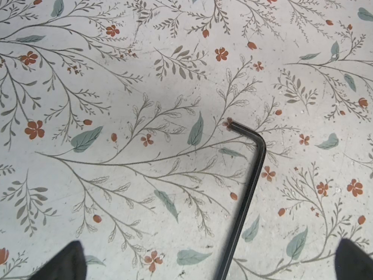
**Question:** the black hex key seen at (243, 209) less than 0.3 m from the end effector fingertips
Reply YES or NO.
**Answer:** YES

